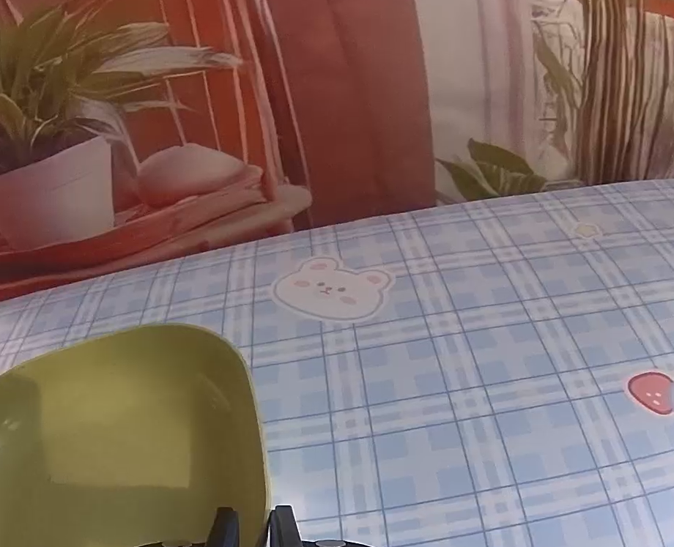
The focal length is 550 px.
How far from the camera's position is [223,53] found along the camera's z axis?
39.9cm

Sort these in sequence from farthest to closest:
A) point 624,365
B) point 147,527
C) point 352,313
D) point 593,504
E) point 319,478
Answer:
point 352,313, point 624,365, point 319,478, point 593,504, point 147,527

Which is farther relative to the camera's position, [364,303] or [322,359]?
[364,303]

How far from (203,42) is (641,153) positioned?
0.410 metres

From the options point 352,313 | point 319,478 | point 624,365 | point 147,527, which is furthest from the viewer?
point 352,313

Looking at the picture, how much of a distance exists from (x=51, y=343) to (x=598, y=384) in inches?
12.12

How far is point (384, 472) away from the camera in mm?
207

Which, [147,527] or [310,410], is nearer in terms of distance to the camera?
[147,527]

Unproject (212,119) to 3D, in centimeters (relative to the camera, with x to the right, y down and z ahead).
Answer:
(-9.8, -13.0, 43.3)

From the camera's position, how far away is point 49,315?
337 mm

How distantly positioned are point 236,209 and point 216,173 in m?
0.040

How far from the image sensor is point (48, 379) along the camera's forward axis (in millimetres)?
183

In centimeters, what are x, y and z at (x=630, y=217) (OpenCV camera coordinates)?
(19.9, -4.7, 33.4)

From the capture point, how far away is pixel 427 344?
26.1 cm

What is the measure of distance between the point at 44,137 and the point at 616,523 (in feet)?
1.525

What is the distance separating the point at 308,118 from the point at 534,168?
213 mm

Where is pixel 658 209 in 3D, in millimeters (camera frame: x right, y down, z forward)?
(227, -56, 338)

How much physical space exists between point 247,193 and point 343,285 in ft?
0.671

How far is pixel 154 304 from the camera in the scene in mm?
322

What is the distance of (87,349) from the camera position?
186mm

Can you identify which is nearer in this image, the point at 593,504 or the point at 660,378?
the point at 593,504

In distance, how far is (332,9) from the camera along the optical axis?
392 mm

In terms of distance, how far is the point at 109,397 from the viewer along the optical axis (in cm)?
18.6
